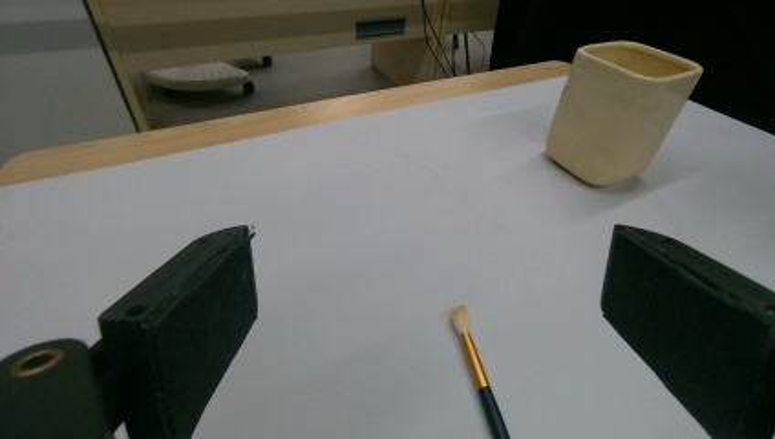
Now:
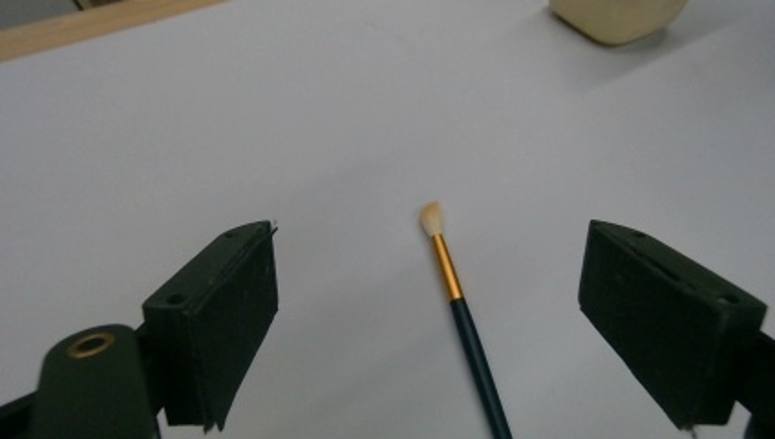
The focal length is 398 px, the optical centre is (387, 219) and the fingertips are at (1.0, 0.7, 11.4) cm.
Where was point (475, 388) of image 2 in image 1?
out of view
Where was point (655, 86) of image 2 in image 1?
[634, 221]
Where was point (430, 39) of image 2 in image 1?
[453, 171]
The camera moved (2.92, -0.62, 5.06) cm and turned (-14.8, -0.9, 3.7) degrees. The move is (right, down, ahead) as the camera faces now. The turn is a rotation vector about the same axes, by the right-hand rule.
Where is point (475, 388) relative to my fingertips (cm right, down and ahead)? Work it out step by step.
Same point in image 1: out of view, so can't triangulate
Estimated depth ~ 16.6 cm
Right of the camera = (x - centre x) * depth / focal length = (475 - 387) * 16.6 / 398 = 3.7 cm
Down from the camera = (y - centre y) * depth / focal length = (388 - 219) * 16.6 / 398 = 7.0 cm
From the fingertips = (right, down, depth) - fingertips = (3.7, 7.0, 16.6) - (1.0, 0.7, 11.4) = (2.7, 6.3, 5.2) cm
Between the fingers? no
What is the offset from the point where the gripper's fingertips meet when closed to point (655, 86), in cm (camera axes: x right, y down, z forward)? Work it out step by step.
Same point in image 1: (634, 221)
Lens distortion: small, but the parallax is too slight for a reliable depth
Estimated depth ~ 27.6 cm
Right of the camera ~ 18.8 cm
Down from the camera ~ -9.3 cm
From the fingertips = (right, down, depth) - fingertips = (18.8, -9.3, 27.6) - (1.0, 0.7, 11.4) = (17.8, -10.0, 16.2) cm
Between the fingers? no
